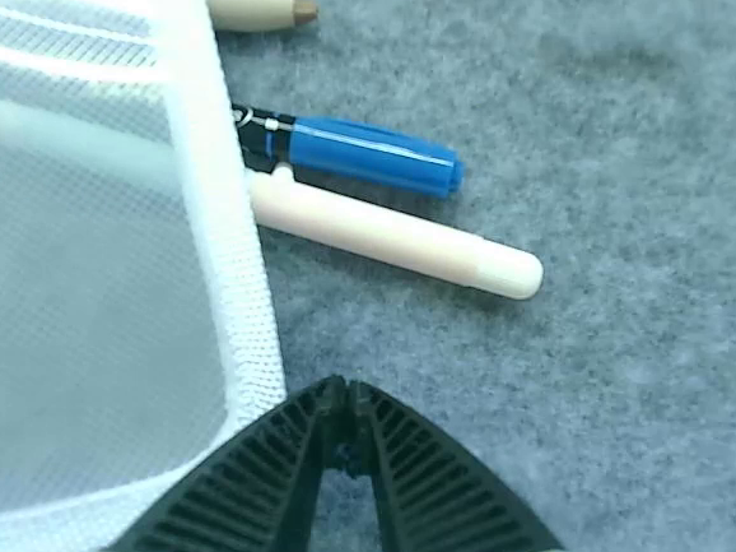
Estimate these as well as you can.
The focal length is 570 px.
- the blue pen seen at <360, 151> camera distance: 5.2 inches
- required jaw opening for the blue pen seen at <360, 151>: 0.5 inches
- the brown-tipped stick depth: 5.6 inches
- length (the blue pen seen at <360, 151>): 2.1 inches
